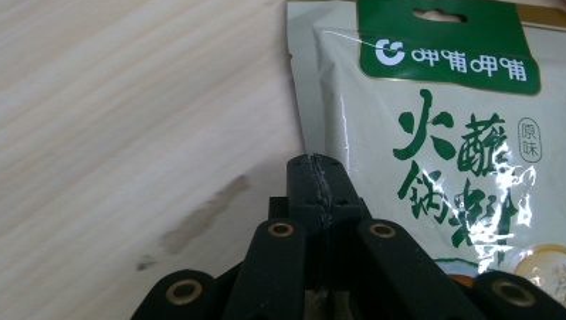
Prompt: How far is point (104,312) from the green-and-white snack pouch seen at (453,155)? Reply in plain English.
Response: Just about 0.133 m.

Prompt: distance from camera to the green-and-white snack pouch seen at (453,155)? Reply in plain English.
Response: Roughly 0.104 m from the viewpoint.

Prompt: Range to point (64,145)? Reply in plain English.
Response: Looks like 0.120 m.

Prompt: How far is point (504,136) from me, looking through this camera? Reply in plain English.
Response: Estimated at 0.105 m.

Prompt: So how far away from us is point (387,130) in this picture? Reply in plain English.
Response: Somewhere near 0.106 m.

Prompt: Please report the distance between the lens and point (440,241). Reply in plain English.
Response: 0.097 m, roughly.

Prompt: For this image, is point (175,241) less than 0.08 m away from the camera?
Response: no

